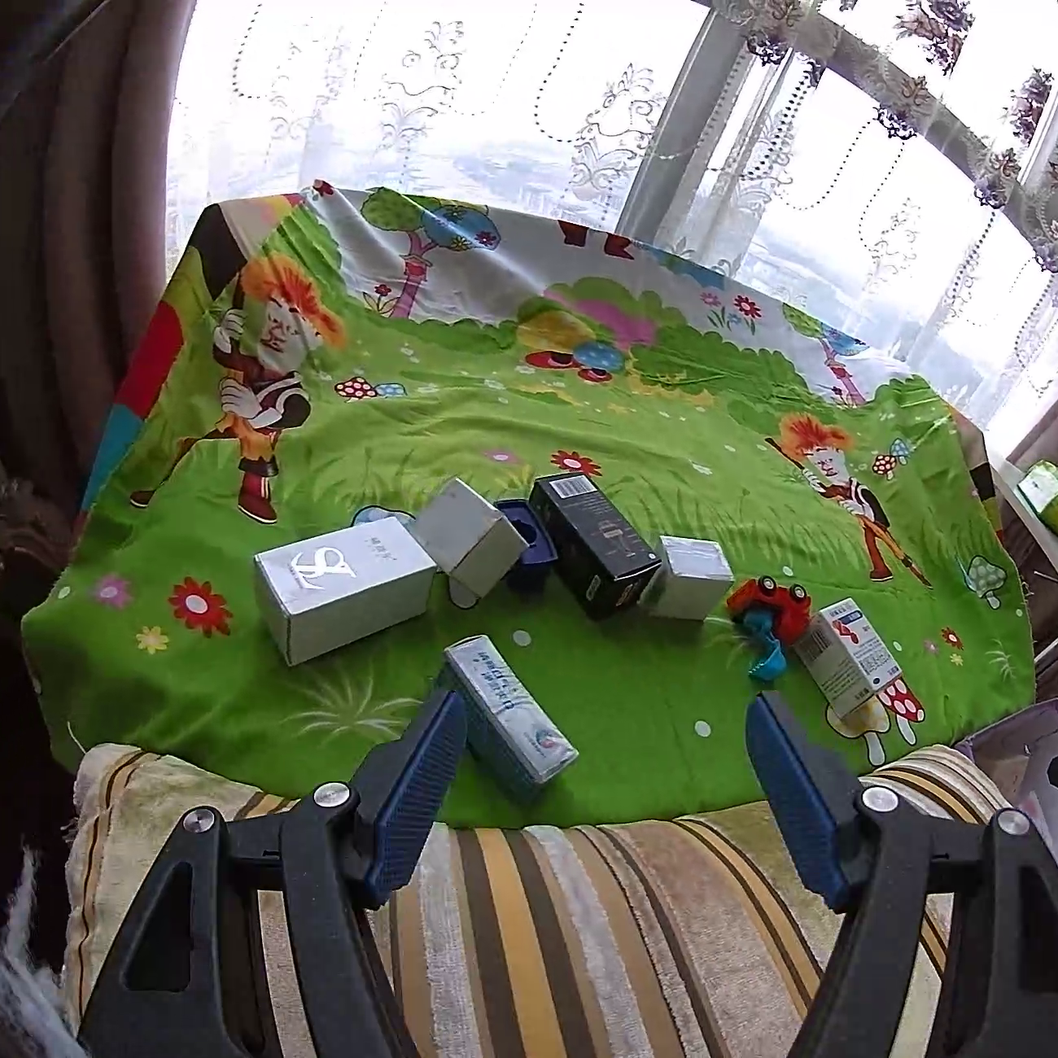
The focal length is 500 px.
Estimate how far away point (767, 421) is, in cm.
56.7
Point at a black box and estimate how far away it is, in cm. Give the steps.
Position in the image: (601, 545)
Edges: (555, 569), (620, 512)
Size in the image = √((620 - 555)² + (569 - 512)²) = 86 px
True size ≈ 5.2 cm
Distance = focal length · true size / size in the image = 500 · 5.2 / 86 = 30.2 cm
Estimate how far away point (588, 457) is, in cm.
40.8
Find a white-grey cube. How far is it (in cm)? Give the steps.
Position in the image: (688, 578)
Edges: (677, 619), (703, 540)
Size in the image = √((703 - 677)² + (619 - 540)²) = 83 px
True size ≈ 5.1 cm
Distance = focal length · true size / size in the image = 500 · 5.1 / 83 = 30.7 cm
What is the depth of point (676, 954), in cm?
12.0
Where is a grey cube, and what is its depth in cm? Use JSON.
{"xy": [473, 540], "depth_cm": 23.8}
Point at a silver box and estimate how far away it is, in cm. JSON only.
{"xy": [343, 587], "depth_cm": 20.0}
